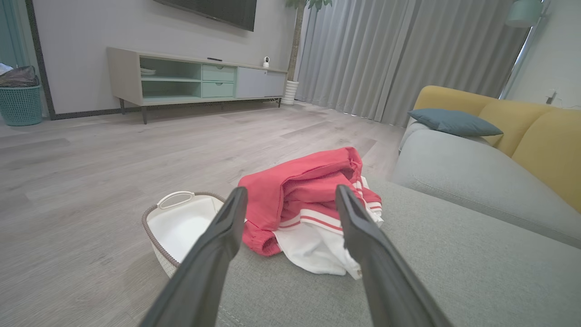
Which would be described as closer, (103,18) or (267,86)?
(103,18)

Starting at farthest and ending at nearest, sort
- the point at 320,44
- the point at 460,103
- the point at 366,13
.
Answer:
1. the point at 320,44
2. the point at 366,13
3. the point at 460,103

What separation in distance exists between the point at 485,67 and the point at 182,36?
12.114 ft

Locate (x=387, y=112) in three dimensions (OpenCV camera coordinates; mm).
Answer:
(1568, -988, 3572)

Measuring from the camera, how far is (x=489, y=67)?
9.196 feet

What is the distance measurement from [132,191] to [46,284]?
18.00 inches

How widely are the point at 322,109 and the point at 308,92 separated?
1.888 ft

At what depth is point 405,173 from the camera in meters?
0.792

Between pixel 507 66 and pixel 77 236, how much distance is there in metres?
4.338

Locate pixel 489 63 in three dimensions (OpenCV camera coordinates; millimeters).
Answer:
(2627, -1461, 2796)

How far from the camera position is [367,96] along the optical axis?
3.639 metres

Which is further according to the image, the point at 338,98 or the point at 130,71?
the point at 338,98

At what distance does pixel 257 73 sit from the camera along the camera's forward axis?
251.0cm

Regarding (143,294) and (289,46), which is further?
(289,46)

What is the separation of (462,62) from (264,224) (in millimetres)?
3898

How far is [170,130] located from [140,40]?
0.817m

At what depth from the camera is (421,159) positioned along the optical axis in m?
0.852

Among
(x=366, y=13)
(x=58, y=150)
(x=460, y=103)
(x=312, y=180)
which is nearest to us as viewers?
(x=312, y=180)

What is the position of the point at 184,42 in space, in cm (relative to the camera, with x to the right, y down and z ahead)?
(-100.6, -123.7, 205.1)

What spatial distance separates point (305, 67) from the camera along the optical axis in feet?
13.167

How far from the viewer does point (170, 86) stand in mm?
1942

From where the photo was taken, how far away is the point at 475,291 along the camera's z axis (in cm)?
26.2

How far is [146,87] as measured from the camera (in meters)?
1.761
